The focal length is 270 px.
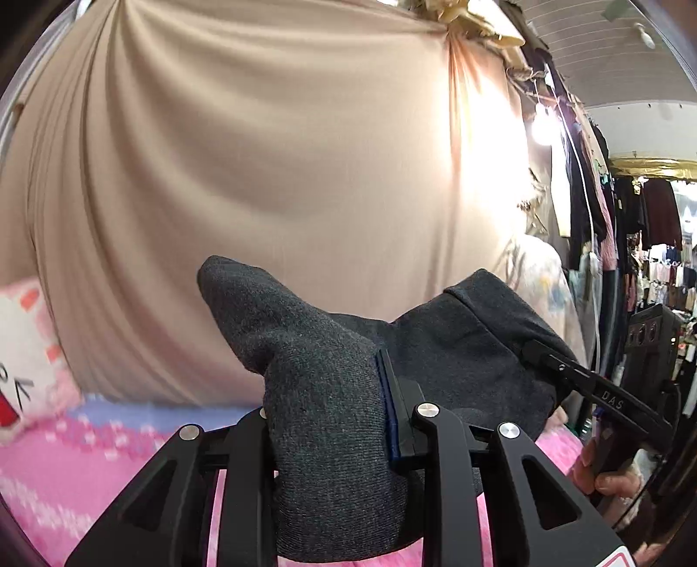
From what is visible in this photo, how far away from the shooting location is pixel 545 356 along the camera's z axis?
0.573 ft

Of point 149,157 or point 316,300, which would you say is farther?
point 316,300

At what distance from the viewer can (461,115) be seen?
0.61m

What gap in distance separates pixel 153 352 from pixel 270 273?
32.0 centimetres

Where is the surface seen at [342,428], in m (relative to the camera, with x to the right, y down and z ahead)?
(-0.002, 0.040, 0.073)

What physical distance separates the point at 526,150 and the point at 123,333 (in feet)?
4.43

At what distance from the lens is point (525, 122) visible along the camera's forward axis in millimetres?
749

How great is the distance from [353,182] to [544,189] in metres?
0.86

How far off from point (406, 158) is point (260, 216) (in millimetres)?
350

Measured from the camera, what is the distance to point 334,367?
9.0 centimetres

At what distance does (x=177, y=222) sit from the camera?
39.0cm

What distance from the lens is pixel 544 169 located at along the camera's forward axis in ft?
2.63

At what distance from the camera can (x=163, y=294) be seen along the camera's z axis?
41.8 cm

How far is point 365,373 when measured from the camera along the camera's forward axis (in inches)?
3.64

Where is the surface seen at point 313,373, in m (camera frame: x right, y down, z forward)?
(-0.012, 0.026, 0.085)

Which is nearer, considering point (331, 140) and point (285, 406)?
point (285, 406)

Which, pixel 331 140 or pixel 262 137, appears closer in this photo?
pixel 262 137

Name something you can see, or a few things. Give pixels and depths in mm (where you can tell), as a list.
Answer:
- dark grey pants [330, 374]: 86 mm
- pink blanket [65, 479]
